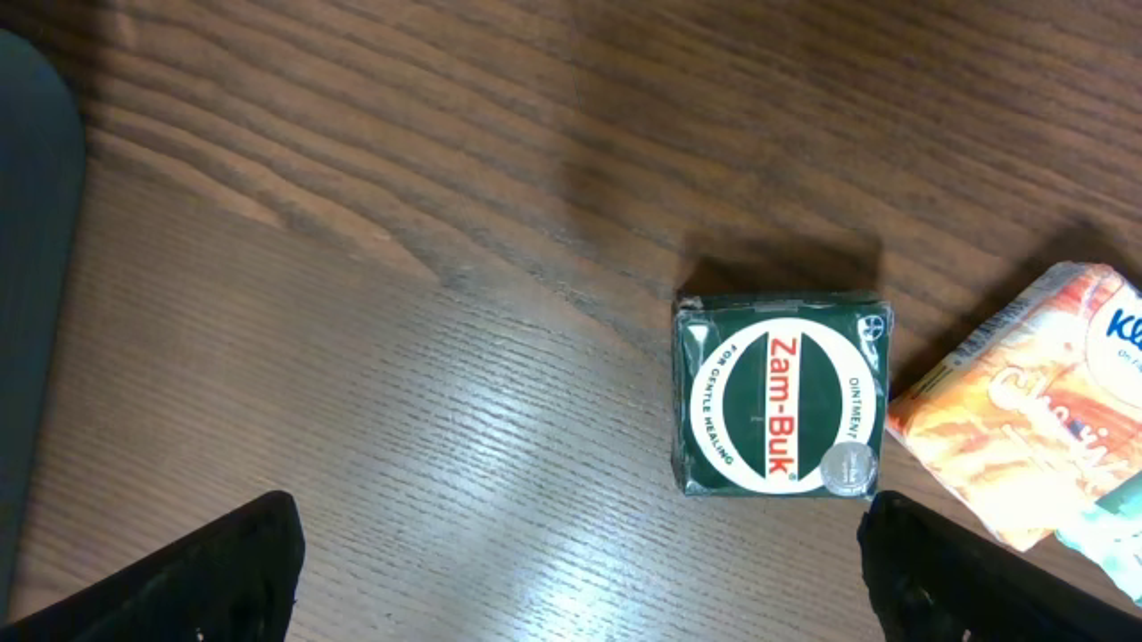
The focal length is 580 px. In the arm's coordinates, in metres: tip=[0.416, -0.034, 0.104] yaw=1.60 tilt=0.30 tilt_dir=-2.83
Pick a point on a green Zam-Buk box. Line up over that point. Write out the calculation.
Green Zam-Buk box: at (778, 355)
Where the gripper would land: (600, 365)
Offset right in the picture ≈ 0.053 m
Offset up in the picture ≈ 0.012 m
Picture right, in the arm's axes = (cos(yaw), sin(yaw)) = (cos(1.60), sin(1.60)) = (-0.029, 1.000)
Picture up, in the arm's axes = (-sin(yaw), cos(yaw)) = (-1.000, -0.029)
Move = offset right * picture right + offset up * picture up = 0.053 * (-0.029, 1.000) + 0.012 * (-1.000, -0.029) = (-0.014, 0.053) m
New position = tip + move = (0.416, -0.034) + (-0.014, 0.053) = (0.402, 0.019) m
Length of the move = sqrt((-0.014)^2 + 0.053^2) = 0.055 m
Lined up before the move (within 0.02 m)? 0.055 >= 0.02, so no
